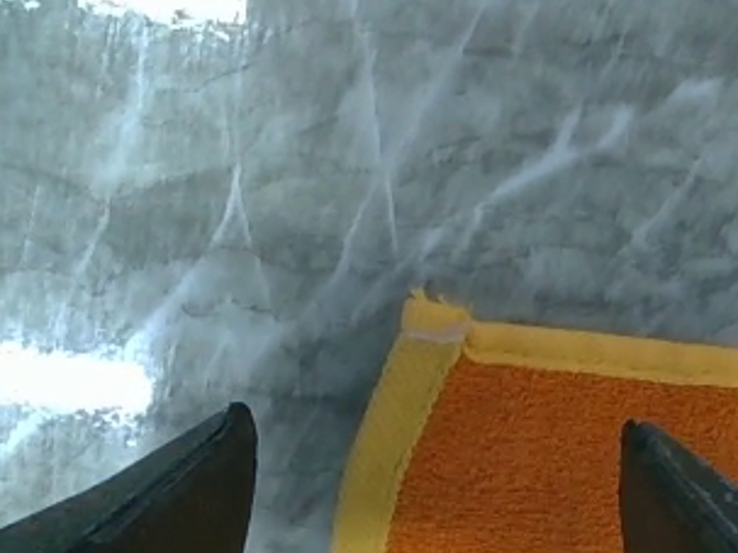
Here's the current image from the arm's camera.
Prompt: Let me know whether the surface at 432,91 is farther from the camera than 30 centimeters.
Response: no

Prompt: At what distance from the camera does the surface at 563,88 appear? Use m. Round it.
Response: Roughly 0.15 meters.

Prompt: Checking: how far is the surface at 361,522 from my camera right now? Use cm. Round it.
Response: Roughly 17 centimeters.

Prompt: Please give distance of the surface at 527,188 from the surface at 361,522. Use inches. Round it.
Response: The distance is about 3 inches.

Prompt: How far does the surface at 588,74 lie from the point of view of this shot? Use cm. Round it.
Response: Approximately 15 centimeters.

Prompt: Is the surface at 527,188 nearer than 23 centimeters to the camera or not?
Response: yes

